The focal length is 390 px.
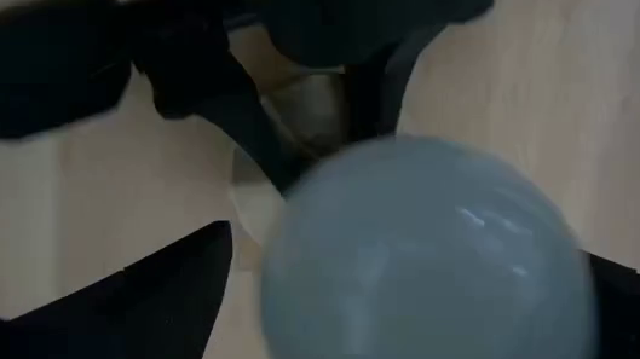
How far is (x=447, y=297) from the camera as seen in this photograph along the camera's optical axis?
3.67 inches

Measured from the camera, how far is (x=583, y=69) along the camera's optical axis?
0.745ft

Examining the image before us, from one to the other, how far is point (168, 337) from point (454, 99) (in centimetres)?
19.0

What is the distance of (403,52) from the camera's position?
14.2cm

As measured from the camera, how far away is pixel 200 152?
19.7cm

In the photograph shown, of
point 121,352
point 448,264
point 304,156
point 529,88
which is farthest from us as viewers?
point 529,88

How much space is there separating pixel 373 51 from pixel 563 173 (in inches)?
8.74

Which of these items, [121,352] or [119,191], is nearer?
[121,352]

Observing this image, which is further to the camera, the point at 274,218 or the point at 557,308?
the point at 274,218

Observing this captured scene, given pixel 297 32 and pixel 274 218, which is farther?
pixel 274 218

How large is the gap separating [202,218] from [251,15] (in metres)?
0.118

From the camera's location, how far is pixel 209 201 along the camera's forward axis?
0.670 feet

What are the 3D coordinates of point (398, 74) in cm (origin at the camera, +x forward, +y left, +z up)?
(14.9, -3.0, 4.0)

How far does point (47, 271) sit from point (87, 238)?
26 mm

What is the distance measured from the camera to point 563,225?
0.798 feet

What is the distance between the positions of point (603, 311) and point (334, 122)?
148 mm

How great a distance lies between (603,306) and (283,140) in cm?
12.6

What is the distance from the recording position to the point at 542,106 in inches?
8.97

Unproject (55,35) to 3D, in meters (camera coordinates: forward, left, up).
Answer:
(0.094, 0.065, 0.035)

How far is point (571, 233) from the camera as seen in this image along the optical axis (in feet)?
0.820

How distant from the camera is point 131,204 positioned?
197 millimetres

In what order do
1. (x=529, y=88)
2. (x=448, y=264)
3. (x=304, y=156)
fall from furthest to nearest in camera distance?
(x=529, y=88), (x=304, y=156), (x=448, y=264)

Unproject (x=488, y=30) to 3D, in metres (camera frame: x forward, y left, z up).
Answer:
(0.211, -0.092, 0.081)
